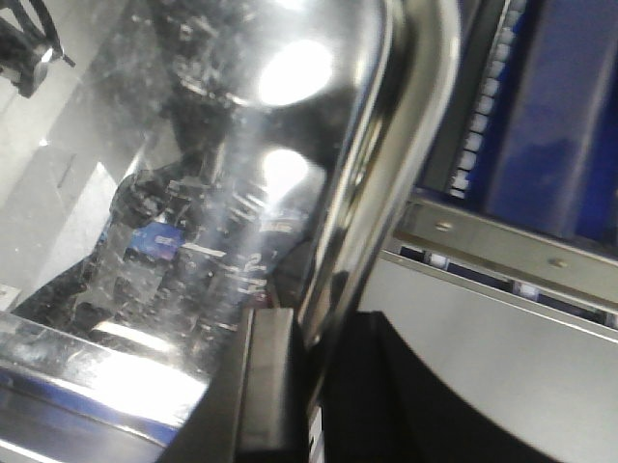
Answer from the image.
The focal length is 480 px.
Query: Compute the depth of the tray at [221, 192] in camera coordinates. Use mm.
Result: around 158 mm
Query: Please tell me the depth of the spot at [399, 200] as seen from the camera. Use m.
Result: around 0.110 m
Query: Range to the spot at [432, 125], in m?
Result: around 0.112 m
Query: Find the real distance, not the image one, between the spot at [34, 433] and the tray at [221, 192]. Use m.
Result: around 0.135 m
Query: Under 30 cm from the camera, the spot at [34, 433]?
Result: yes
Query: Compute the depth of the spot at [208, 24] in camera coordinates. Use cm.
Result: around 14.6 cm
